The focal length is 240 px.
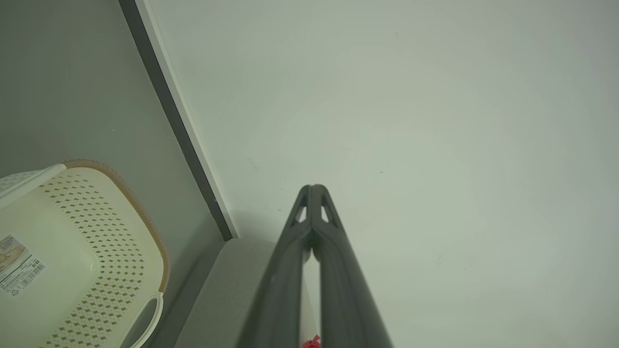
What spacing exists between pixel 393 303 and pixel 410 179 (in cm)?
63.3

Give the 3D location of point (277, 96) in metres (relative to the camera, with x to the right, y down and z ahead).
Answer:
(-0.090, -0.229, 0.601)

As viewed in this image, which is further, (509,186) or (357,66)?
(509,186)

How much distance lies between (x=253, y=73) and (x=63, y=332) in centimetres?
64.4

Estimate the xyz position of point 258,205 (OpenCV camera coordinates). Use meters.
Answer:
(-0.181, 0.066, 0.790)

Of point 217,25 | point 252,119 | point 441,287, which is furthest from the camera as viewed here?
point 441,287

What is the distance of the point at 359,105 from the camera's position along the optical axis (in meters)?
0.597

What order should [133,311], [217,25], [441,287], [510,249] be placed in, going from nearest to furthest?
[133,311]
[217,25]
[510,249]
[441,287]

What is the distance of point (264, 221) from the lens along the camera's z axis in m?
0.826

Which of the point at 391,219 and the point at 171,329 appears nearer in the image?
the point at 171,329

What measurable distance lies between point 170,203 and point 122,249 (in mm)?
253

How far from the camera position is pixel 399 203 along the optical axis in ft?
2.447

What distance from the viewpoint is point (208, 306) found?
0.600 meters

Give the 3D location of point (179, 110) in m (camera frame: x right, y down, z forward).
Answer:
(-0.366, -0.207, 0.634)

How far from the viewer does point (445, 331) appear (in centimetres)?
105.1

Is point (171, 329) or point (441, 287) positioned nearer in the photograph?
point (171, 329)

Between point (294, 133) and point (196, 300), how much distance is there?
52.8cm

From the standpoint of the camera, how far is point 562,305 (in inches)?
33.30

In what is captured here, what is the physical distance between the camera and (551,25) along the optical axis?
0.465m

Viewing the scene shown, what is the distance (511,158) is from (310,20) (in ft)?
2.088

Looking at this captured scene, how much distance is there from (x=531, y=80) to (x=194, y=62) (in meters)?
0.813

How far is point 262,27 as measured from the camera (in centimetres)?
52.1

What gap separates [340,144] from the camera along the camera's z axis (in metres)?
0.658
